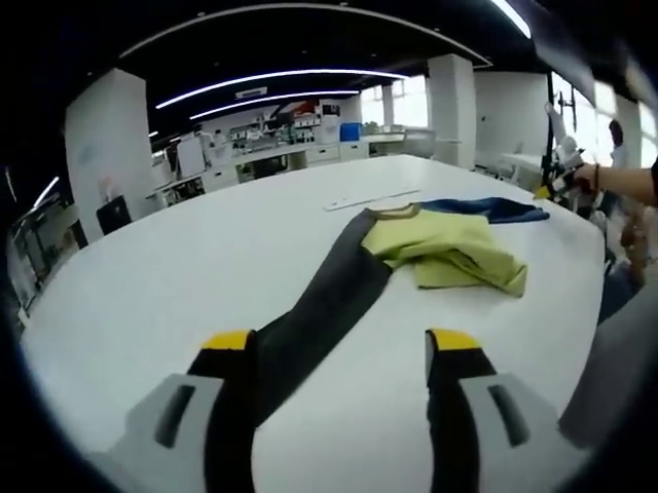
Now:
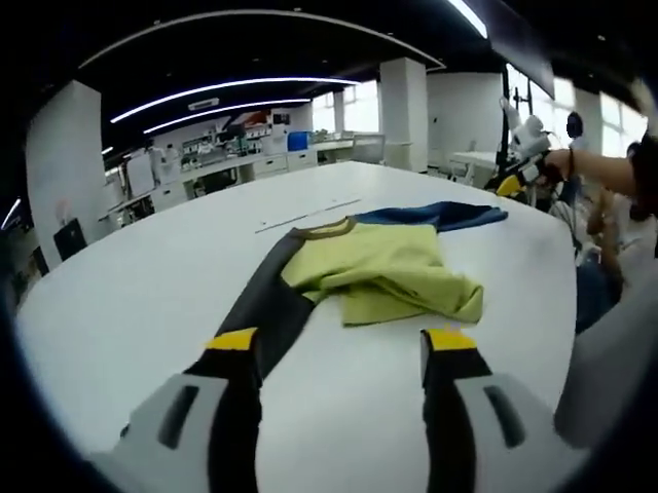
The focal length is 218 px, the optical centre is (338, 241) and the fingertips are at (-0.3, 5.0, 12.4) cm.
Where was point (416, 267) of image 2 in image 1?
[479, 245]
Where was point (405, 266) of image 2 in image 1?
[471, 243]
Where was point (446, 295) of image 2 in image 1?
[500, 270]
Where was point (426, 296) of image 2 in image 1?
[485, 269]
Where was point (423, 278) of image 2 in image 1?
[485, 253]
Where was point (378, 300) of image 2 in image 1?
[445, 270]
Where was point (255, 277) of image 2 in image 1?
[337, 246]
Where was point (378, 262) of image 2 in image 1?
[450, 237]
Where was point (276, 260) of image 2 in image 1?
[354, 233]
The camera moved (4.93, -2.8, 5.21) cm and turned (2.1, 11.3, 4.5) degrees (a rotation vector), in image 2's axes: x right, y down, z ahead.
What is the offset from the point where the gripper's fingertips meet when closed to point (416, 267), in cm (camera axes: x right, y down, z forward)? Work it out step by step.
In image 1: (479, 245)
Lens distortion: too large to triangulate
Depth by eye ≈ 22.3 cm
Right of the camera ≈ 8.4 cm
Down from the camera ≈ 2.8 cm
From the fingertips = (right, down, depth) − fingertips = (8.4, 2.8, 22.3) − (-0.3, 5.0, 12.4) = (8.7, -2.2, 9.9) cm
Between the fingers? no
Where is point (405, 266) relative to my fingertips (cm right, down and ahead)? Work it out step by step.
In image 1: (471, 243)
Lens distortion: too large to triangulate
Depth by eye ≈ 22.5 cm
Right of the camera ≈ 7.2 cm
Down from the camera ≈ 2.7 cm
From the fingertips = (right, down, depth) − fingertips = (7.2, 2.7, 22.5) − (-0.3, 5.0, 12.4) = (7.5, -2.3, 10.1) cm
Between the fingers? no
